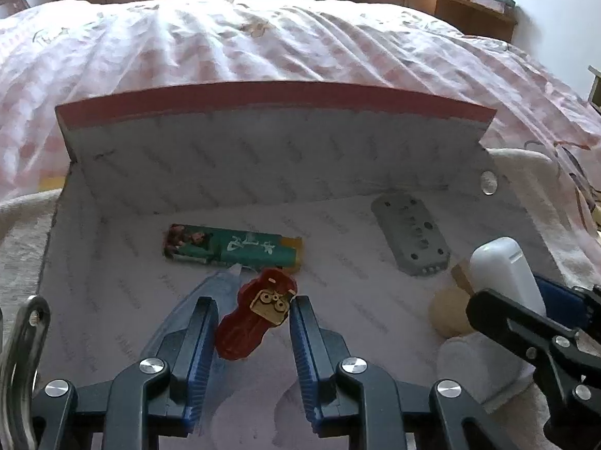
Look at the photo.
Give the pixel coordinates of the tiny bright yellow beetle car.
Not in view.

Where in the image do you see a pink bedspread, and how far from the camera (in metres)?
x=203, y=47, 0.331 meters

